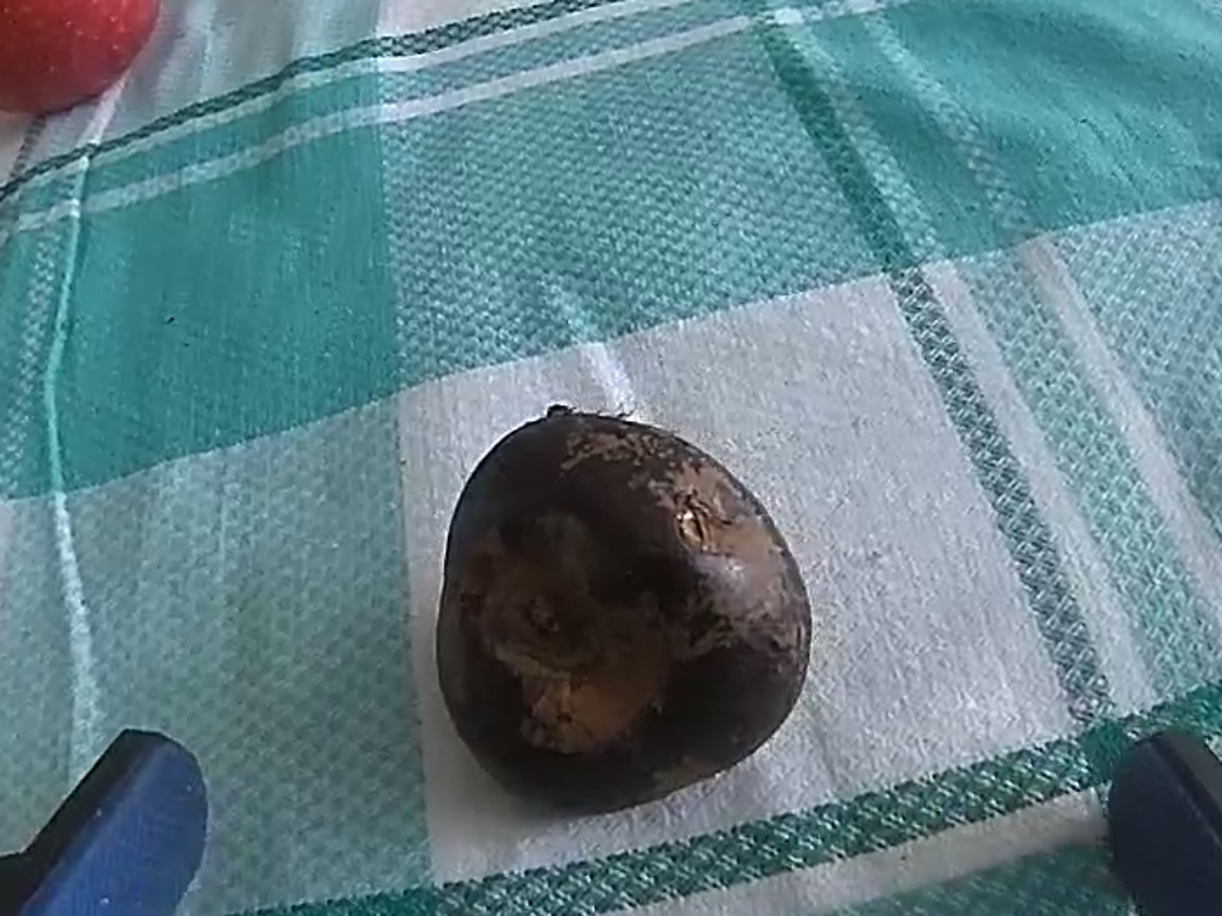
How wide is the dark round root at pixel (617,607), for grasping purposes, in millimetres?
40 millimetres, roughly.
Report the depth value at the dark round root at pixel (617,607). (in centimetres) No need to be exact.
The depth is 11 centimetres.
